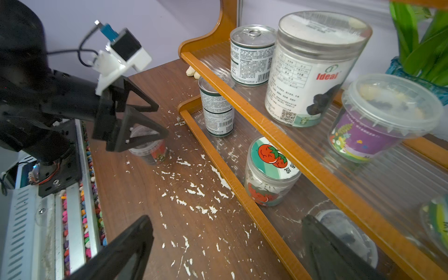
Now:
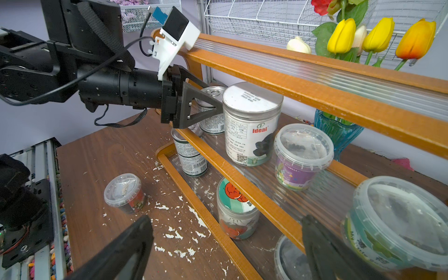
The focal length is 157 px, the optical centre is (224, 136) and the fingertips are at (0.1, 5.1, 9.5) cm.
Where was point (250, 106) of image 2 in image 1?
[323, 37]
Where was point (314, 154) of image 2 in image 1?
[406, 115]
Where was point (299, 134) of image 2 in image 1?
[382, 88]
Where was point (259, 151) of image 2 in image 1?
[314, 108]
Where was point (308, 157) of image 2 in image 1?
[400, 117]
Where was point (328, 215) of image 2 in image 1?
[404, 197]
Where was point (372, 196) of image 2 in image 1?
out of view
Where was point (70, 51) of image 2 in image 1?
out of view
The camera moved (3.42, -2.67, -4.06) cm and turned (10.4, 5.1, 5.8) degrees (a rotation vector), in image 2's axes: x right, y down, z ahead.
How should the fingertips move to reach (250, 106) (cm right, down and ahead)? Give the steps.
Match in image 1: (323, 37)
Lens distortion: small
Corrected for the turn = (323, 37) rotated by (-10.4, -5.1, -5.8) degrees = (289, 69)
Disparity in x = 289 - 250 = 39 px
Pixels from centre = 289 - 224 = 65 px
Depth = (focal length * move right - pixels from centre * move ahead) / disparity = (157 * 3.42 - 65 * (-4.06)) / 39 = (536.94 - (-263.9)) / 39 = 800.84 / 39 = 20.5 cm
Right of the camera ~ 3.4 cm
Down from the camera ~ -3.7 cm
Offset = (right, down, depth) - fingertips = (3.4, -3.7, 20.5) - (0.1, 5.1, 9.5) = (3.3, -8.8, 11.0) cm
Would closing now pinch that exact spot? no
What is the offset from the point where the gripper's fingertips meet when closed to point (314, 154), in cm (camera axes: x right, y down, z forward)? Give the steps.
Match in image 1: (406, 115)
Lens distortion: small
Corrected for the turn = (406, 115) rotated by (-10.4, -5.1, -5.8) degrees = (372, 128)
Disparity in x = 372 - 314 = 58 px
Pixels from centre = 372 - 224 = 148 px
Depth = (focal length * move right - pixels from centre * move ahead) / disparity = (157 * 3.42 - 148 * (-4.06)) / 58 = (536.94 - (-600.88)) / 58 = 1137.82 / 58 = 19.6 cm
Right of the camera ~ 11.1 cm
Down from the camera ~ 2.1 cm
Offset = (right, down, depth) - fingertips = (11.1, 2.1, 19.6) - (0.1, 5.1, 9.5) = (11.0, -3.0, 10.1) cm
Would closing now pinch that exact spot? no
